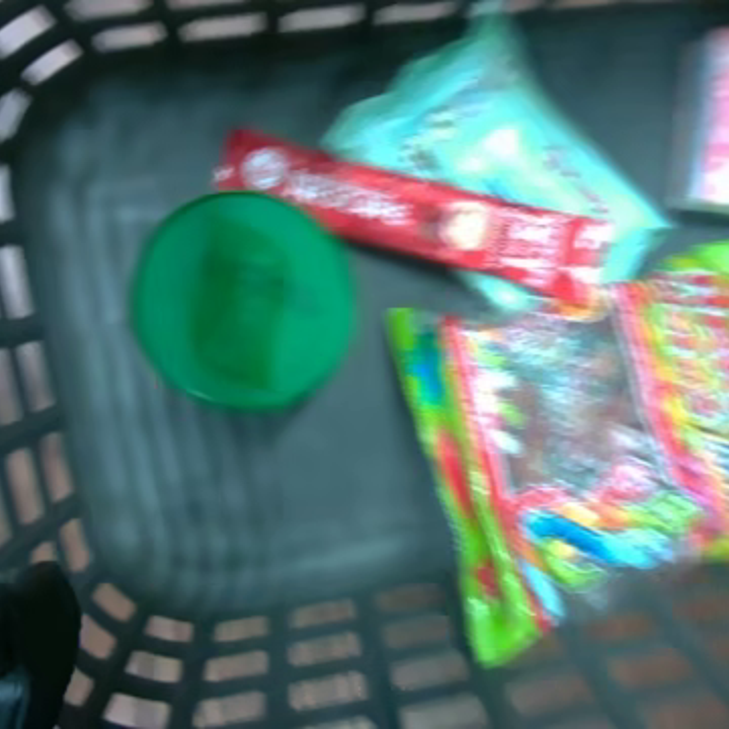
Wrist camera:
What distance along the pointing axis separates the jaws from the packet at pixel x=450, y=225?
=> 18.5 cm
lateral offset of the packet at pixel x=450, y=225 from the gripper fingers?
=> 1.4 cm right
